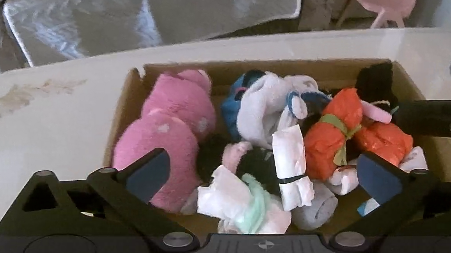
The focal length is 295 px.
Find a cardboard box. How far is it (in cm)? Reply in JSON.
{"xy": [408, 87], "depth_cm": 32.5}
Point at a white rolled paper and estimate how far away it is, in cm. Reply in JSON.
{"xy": [292, 165], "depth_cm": 20.6}
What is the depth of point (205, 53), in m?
0.43
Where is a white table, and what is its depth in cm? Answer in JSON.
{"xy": [51, 118], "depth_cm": 31.0}
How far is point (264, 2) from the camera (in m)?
1.08
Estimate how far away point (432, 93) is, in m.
0.40
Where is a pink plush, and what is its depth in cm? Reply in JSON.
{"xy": [172, 126], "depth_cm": 23.0}
